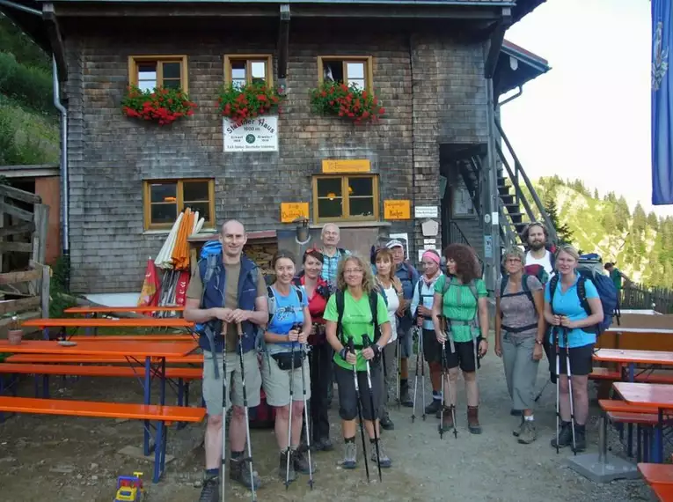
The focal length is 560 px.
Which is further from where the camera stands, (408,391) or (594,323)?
(408,391)

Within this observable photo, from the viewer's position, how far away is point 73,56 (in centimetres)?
1136

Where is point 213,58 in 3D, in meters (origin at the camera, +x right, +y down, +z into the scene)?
(-2.55, -3.98, 11.65)

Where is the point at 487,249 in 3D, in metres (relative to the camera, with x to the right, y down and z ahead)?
(3.29, -0.03, 12.25)

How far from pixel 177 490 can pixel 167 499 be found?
0.58 feet

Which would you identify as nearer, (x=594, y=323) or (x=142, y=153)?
(x=594, y=323)

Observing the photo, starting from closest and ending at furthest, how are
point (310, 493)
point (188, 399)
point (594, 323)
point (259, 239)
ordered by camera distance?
1. point (310, 493)
2. point (594, 323)
3. point (188, 399)
4. point (259, 239)

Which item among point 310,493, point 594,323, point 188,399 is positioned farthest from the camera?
point 188,399

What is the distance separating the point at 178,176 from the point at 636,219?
227ft

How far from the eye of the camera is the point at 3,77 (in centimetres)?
2350

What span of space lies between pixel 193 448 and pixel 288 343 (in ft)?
5.03

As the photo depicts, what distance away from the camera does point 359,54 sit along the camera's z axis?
11.9 metres

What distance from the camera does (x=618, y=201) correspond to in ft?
254

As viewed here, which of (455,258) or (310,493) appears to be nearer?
(310,493)

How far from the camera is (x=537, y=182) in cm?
7481

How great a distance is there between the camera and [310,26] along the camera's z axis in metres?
11.7

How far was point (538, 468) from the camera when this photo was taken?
4559 millimetres

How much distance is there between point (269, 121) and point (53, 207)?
486cm

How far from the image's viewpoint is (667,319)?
7.29 metres

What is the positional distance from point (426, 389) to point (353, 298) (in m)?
2.86

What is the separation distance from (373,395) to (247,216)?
25.2ft

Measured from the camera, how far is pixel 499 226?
40.7 feet

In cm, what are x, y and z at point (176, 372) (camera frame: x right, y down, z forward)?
(-160, 122, 564)
